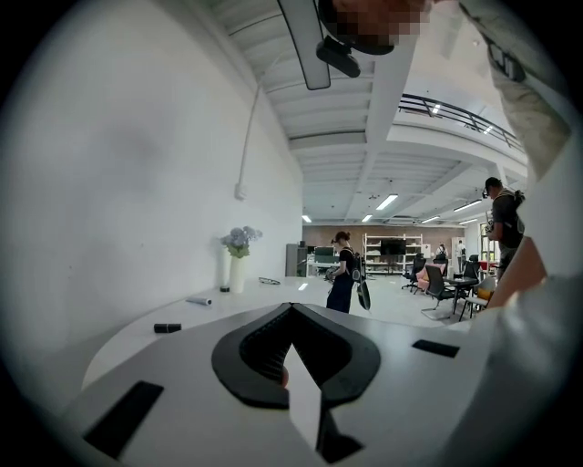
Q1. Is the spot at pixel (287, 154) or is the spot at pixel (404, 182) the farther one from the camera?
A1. the spot at pixel (404, 182)

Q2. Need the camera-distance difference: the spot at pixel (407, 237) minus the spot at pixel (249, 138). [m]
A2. 3.03 meters

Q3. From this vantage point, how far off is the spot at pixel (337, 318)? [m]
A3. 0.08 meters

